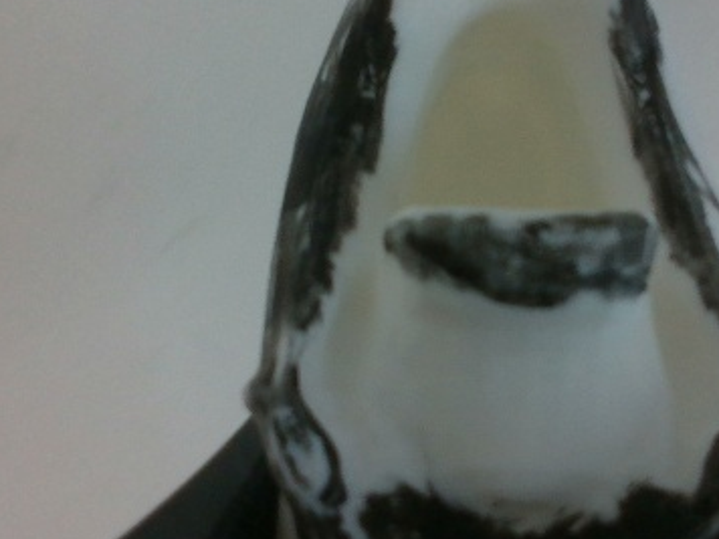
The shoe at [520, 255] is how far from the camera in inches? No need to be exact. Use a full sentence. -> The camera is separated from the shoe at [520, 255] by 3 inches.
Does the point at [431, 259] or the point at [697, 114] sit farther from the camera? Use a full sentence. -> From the camera's viewpoint, the farther of the point at [431, 259] and the point at [697, 114] is the point at [697, 114].
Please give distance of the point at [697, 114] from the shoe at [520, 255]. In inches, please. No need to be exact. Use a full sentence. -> A straight line from the point at [697, 114] to the shoe at [520, 255] would be 9 inches long.
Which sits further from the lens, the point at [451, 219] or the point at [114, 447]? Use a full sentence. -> In this photo, of the point at [114, 447] and the point at [451, 219], the more distant one is the point at [114, 447].
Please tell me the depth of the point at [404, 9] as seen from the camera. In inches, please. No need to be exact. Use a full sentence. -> From the lens, the point at [404, 9] is about 5 inches away.
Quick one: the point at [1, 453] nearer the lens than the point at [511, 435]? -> no
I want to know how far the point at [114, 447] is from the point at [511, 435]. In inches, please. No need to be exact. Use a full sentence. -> The vector from the point at [114, 447] to the point at [511, 435] has a length of 9 inches.
